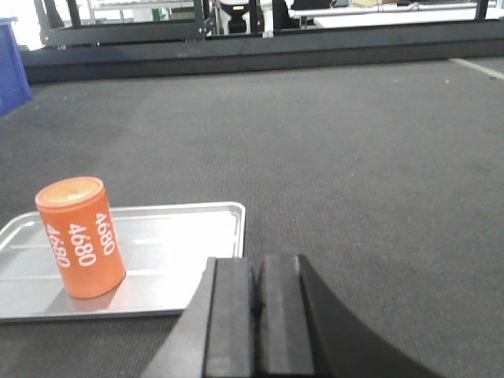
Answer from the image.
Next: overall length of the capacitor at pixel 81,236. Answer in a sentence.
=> Taking its longest dimension, the capacitor at pixel 81,236 measures about 3.6 inches.
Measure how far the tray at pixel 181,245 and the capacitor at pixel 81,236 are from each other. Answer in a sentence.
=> The real-world distance between the tray at pixel 181,245 and the capacitor at pixel 81,236 is approximately 3.8 inches.
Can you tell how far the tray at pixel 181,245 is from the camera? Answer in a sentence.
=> In this image, the depth of the tray at pixel 181,245 is roughly 13.8 inches.
